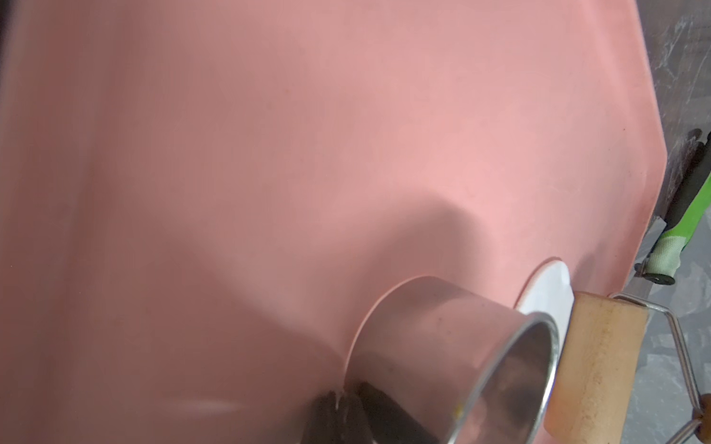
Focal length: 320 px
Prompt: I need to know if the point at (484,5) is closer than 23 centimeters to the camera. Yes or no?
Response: yes

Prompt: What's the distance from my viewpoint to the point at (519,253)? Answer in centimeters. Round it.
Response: 16 centimeters

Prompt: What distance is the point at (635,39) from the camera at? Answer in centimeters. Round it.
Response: 15 centimeters

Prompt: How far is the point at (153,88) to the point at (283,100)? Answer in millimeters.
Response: 23 millimeters

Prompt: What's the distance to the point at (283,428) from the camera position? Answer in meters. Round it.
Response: 0.09 meters

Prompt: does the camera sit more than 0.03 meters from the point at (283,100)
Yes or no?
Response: yes

